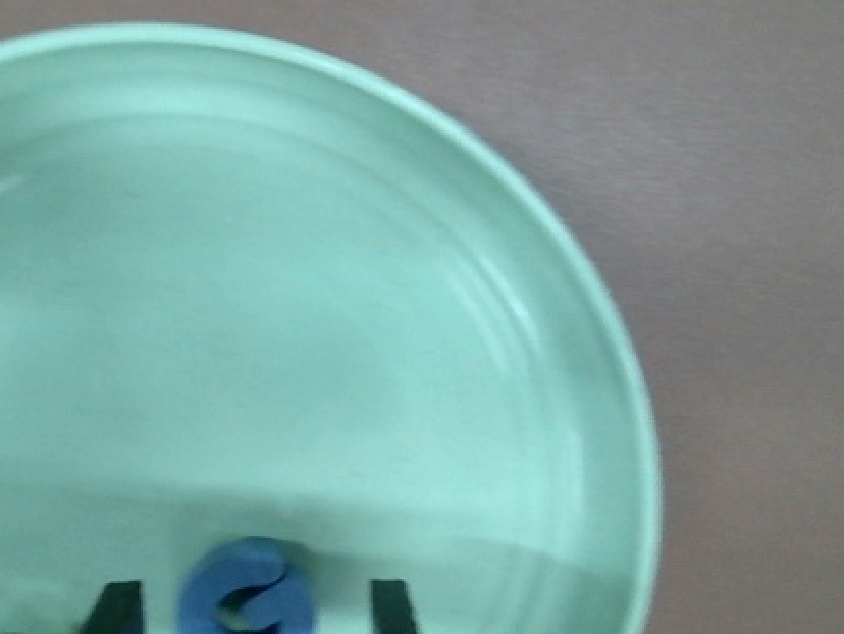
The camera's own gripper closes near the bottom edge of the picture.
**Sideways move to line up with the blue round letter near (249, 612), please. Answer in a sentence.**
Centering the tool tip on the blue round letter near (249, 612) calls for a sideways translation of 0.2 cm to the left.

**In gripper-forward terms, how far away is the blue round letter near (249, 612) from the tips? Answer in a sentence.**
Measured along the approach axis, the fingertips are short of the blue round letter near (249, 612) by 1.4 cm.

